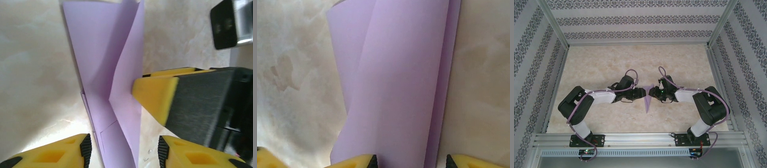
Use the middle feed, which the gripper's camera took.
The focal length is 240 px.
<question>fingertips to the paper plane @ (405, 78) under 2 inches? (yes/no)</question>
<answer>yes</answer>
